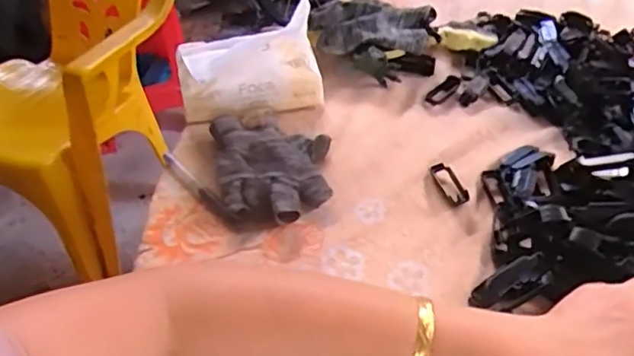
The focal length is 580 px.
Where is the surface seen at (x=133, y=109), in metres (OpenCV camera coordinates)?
(-0.392, -0.148, 1.233)

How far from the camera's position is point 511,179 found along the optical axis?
1.666 ft

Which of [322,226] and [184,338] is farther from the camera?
[322,226]

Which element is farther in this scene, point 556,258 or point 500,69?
point 500,69

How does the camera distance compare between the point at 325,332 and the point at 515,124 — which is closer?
the point at 325,332

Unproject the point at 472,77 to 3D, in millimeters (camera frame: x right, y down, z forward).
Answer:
(168, -109, 623)

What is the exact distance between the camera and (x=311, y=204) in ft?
1.586

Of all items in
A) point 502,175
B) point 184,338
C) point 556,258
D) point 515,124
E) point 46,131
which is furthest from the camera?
point 46,131

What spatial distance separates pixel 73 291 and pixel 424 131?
367 millimetres

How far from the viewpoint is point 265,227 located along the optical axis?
1.521ft

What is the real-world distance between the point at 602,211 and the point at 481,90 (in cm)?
21.6

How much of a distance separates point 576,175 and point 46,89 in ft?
3.549

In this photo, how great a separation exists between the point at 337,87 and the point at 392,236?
0.715ft

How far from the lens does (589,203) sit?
44.9 cm

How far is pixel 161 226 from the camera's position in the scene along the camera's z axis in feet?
1.538

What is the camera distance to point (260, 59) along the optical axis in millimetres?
558

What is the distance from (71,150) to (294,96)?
663 millimetres

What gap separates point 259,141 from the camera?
1.686 ft

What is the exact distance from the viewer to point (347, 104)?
1.967 ft

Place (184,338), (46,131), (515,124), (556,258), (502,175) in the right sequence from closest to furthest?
(184,338), (556,258), (502,175), (515,124), (46,131)

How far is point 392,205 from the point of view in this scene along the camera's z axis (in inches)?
19.26

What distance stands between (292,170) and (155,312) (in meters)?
0.208

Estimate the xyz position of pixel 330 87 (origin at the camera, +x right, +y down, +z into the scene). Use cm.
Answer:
(1.5, -9.9, 62.7)
